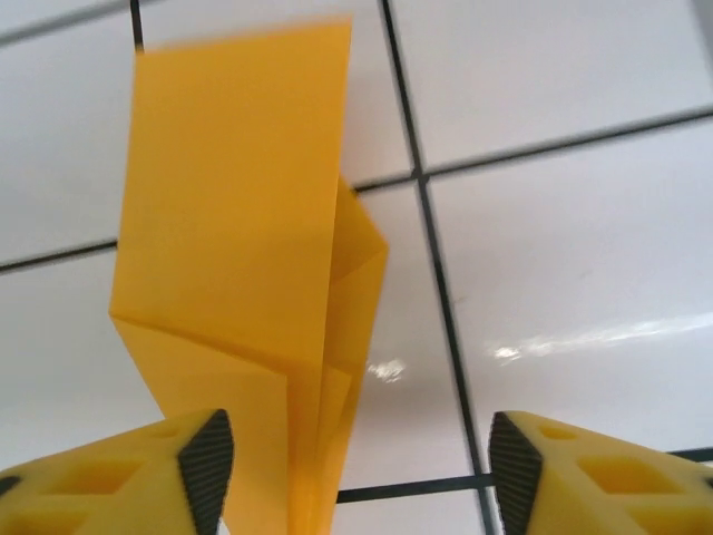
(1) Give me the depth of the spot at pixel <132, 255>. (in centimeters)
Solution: 16.0 centimeters
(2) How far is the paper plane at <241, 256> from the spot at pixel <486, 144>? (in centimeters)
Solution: 9.0 centimeters
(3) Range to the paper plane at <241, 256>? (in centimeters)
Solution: 14.2 centimeters
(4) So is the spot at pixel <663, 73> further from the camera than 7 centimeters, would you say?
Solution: yes
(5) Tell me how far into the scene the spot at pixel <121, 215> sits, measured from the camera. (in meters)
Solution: 0.163 meters
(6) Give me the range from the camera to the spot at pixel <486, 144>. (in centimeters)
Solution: 14.8 centimeters
